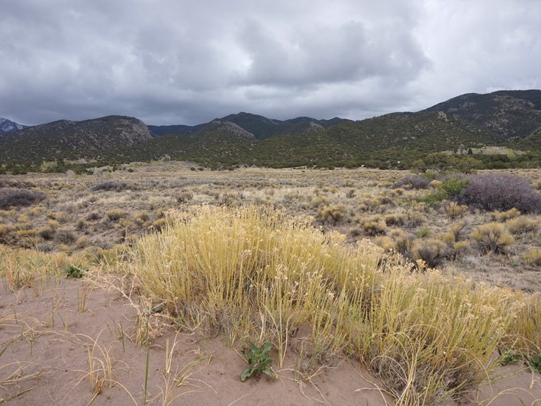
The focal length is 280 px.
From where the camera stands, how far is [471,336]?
240 centimetres

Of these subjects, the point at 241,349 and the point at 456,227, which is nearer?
the point at 241,349

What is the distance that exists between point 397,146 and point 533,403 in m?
65.3

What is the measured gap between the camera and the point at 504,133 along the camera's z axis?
7548 centimetres

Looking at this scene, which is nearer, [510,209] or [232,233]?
[232,233]

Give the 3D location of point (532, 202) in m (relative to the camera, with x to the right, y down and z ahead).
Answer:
(10.52, -0.02, 10.92)

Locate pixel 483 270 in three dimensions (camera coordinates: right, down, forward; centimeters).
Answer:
(525, 166, 677)

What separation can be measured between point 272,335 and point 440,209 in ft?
40.9

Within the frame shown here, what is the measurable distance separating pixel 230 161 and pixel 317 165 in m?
20.8

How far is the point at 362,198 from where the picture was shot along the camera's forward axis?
1575 centimetres

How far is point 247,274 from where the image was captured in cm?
308

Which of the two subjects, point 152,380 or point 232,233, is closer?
point 152,380

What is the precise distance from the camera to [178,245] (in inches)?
128

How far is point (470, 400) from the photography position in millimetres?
2305

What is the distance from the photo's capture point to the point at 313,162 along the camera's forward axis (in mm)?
53007

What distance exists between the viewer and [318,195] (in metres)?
17.9

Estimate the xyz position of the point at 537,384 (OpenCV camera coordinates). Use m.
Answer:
(2.56, 1.73, 2.61)

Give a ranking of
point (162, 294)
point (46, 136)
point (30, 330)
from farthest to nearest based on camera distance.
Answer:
1. point (46, 136)
2. point (162, 294)
3. point (30, 330)

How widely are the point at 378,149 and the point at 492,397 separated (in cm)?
6518

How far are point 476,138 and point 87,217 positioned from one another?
73024 millimetres

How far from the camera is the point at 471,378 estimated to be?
2.34 metres

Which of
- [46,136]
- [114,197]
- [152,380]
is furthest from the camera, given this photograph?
[46,136]

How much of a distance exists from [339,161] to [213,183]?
28.8 metres
